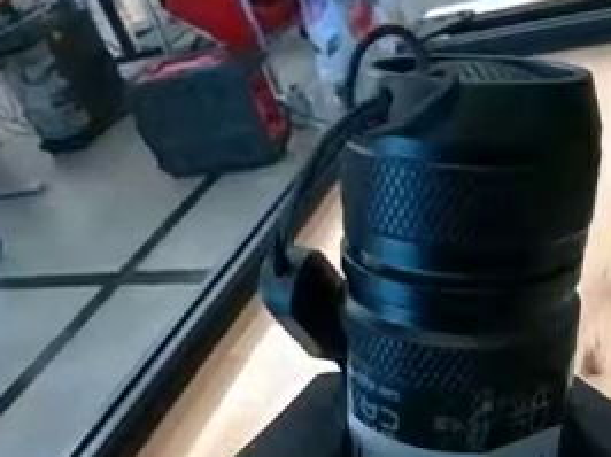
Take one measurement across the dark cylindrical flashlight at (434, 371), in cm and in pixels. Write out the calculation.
Real size ~ 2.5 cm
Endpoints: (345, 368), (570, 376)
Size in pixels = sqrt((570 - 345)**2 + (376 - 368)**2) = 225 px
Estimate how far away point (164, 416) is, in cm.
37.9
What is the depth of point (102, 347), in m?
2.04
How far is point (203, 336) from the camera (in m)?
0.41
